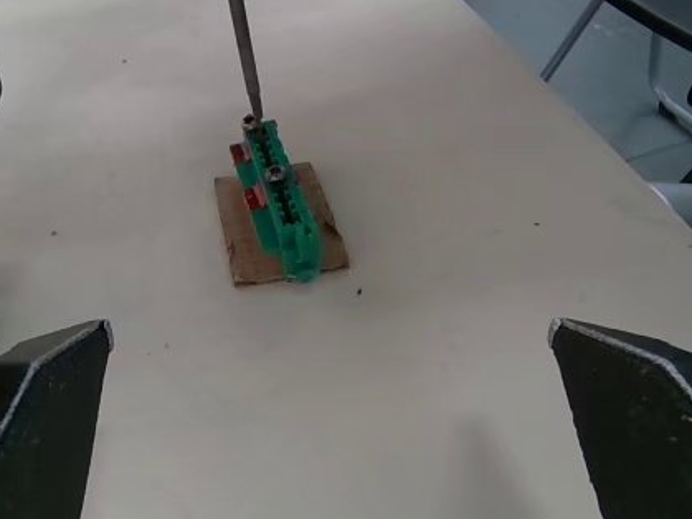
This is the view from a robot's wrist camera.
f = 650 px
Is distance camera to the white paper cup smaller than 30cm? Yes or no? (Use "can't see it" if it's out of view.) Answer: can't see it
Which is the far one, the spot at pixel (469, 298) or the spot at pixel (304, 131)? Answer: spot at pixel (304, 131)
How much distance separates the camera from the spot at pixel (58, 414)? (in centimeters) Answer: 7.6
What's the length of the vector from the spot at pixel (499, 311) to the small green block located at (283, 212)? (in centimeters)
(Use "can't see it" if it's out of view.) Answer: 5.3
